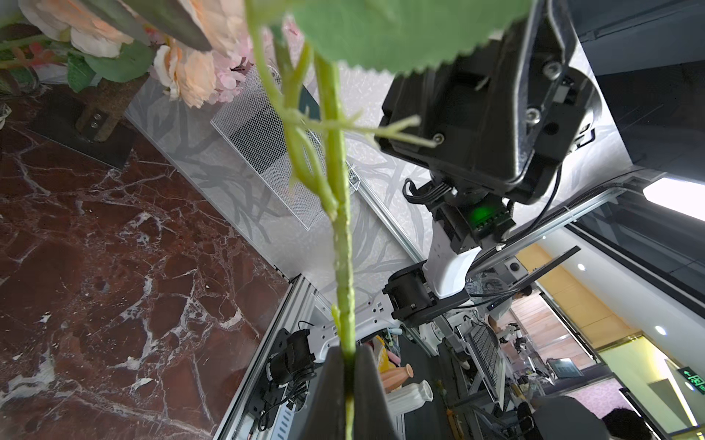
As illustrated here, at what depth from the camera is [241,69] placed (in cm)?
45.7

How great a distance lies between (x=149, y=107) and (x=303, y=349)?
0.762 m

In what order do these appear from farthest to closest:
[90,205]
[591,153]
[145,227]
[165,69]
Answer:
1. [591,153]
2. [145,227]
3. [90,205]
4. [165,69]

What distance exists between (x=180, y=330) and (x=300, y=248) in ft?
1.331

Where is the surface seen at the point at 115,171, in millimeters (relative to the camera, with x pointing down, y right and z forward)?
(-98, -526, 548)

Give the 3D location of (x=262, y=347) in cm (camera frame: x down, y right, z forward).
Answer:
(29.3, -21.5, 59.9)

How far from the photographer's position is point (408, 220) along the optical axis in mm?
752

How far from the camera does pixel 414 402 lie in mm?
711

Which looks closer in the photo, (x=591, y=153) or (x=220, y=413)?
(x=220, y=413)

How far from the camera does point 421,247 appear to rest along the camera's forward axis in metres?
0.780

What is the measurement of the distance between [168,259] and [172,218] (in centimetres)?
11.1

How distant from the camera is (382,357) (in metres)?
0.938

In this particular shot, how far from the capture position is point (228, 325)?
563mm

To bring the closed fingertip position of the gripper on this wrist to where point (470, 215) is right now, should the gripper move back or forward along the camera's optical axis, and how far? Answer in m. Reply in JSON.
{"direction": "forward", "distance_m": 0.160}

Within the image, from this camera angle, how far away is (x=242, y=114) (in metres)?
0.591

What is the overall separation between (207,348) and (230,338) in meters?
0.055

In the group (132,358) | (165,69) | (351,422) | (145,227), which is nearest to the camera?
(351,422)

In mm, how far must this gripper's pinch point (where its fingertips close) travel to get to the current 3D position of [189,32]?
140

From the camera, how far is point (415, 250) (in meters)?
0.769

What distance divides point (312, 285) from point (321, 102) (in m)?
0.862

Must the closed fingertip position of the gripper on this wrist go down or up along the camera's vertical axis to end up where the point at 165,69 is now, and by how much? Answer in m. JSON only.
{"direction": "up", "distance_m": 0.175}

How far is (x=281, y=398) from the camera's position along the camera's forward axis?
1.811 feet

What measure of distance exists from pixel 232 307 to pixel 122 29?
58.7 centimetres

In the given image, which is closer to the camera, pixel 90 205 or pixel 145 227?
pixel 90 205

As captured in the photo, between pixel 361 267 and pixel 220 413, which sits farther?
pixel 361 267

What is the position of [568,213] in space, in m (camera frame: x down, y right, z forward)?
(-0.013, 0.584, 0.660)

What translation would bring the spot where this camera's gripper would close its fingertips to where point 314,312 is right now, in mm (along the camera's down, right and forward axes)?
(240, -121, 714)
